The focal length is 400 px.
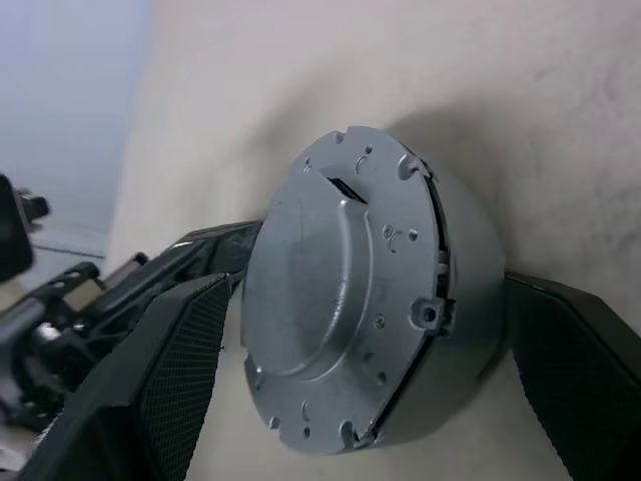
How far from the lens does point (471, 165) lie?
0.124 meters

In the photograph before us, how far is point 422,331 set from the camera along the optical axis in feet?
0.254

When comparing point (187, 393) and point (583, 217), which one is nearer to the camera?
point (187, 393)

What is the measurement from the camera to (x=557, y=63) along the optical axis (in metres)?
0.107

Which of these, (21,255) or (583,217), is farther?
(21,255)

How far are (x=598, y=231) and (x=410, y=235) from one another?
0.153 feet

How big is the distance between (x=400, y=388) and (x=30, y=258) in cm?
16.4

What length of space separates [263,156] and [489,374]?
0.578 ft

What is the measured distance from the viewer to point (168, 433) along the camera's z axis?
2.62 inches

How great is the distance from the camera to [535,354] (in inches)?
3.09

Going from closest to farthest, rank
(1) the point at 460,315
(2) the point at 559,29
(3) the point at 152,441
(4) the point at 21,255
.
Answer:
(3) the point at 152,441 → (1) the point at 460,315 → (2) the point at 559,29 → (4) the point at 21,255

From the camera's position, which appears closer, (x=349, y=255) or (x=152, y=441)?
(x=152, y=441)

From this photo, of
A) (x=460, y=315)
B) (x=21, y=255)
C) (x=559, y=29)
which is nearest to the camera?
(x=460, y=315)

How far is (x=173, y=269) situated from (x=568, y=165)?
12.2 centimetres

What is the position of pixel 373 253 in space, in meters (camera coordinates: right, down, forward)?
(0.013, 0.003, 0.093)

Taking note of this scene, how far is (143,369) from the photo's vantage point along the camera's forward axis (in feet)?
0.199

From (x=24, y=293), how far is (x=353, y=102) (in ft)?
0.506

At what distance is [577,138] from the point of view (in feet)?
0.327

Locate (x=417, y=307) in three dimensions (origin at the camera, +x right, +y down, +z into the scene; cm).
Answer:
(2.0, 1.4, 8.0)

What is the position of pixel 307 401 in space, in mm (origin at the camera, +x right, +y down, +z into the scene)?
(-2, 42, 102)

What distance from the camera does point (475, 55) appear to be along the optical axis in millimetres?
131

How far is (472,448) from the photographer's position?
10.3 cm
